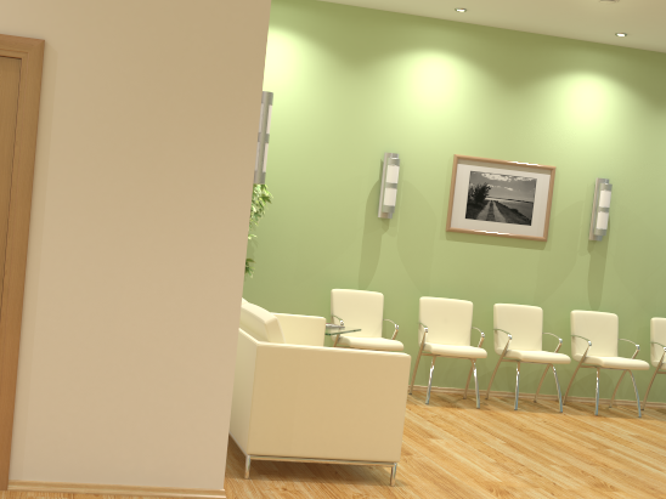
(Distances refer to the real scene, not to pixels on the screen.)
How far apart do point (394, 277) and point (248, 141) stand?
4.67m

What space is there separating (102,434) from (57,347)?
472 mm

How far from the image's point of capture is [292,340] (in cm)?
779

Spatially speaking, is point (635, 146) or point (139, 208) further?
point (635, 146)

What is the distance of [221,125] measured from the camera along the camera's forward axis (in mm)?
5212

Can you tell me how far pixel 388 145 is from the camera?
969cm

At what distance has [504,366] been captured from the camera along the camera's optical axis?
10.1 m

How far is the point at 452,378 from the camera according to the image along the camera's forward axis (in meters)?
9.94

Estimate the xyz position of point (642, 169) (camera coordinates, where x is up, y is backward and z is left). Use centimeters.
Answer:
(75, -1031, -291)

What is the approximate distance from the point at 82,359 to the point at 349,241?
15.7 ft

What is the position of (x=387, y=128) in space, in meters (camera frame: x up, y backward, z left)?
(1.08, -9.68, -0.48)

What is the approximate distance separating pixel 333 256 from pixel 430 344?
119 cm

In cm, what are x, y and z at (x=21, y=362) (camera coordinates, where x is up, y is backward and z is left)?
(-53, -502, 147)

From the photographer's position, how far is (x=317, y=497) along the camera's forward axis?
18.2 ft

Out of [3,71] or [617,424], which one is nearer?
[3,71]

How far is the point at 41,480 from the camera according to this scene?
5.07 m

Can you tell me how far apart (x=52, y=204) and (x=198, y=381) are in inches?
43.3

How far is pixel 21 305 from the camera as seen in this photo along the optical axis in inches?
197

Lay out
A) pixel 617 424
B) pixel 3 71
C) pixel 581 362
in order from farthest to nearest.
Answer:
pixel 581 362 > pixel 617 424 > pixel 3 71

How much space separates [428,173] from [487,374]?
1955 millimetres

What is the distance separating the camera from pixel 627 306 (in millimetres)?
10340

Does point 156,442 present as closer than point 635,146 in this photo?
Yes

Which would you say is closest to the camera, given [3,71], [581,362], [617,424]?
[3,71]
